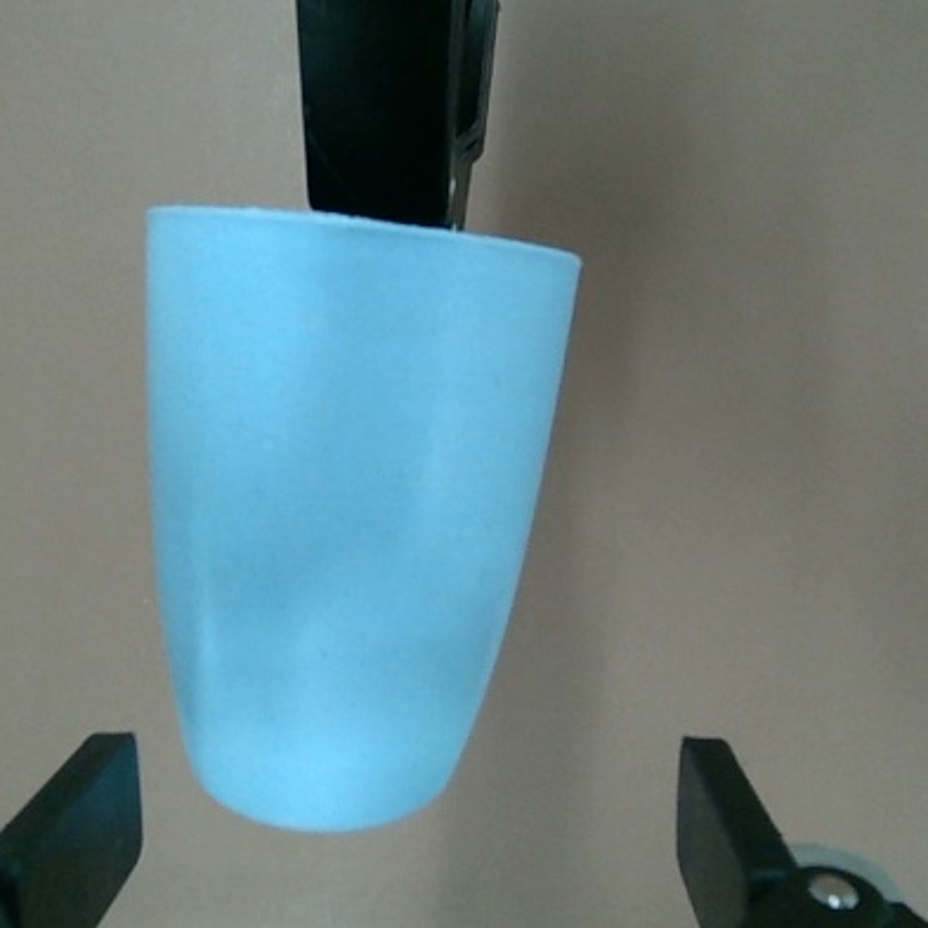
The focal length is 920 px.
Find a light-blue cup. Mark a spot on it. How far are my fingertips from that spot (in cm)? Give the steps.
Where the fingertips would meet: at (408, 793), depth ≈ 16.4 cm
Light-blue cup: at (355, 376), depth ≈ 14.2 cm
Forward = object depth - fingertip depth = 14.2 - 16.4 = -2.2 cm
Right of the fingertips ≈ -0.7 cm
Down from the fingertips ≈ -7.3 cm
Distance = sqrt(forward^2 + right^2 + down^2) = sqrt((-2.2)^2 + (-0.7)^2 + (-7.3)^2) = 7.7 cm
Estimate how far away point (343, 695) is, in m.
0.157
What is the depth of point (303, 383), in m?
0.142
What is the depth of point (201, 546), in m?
0.156
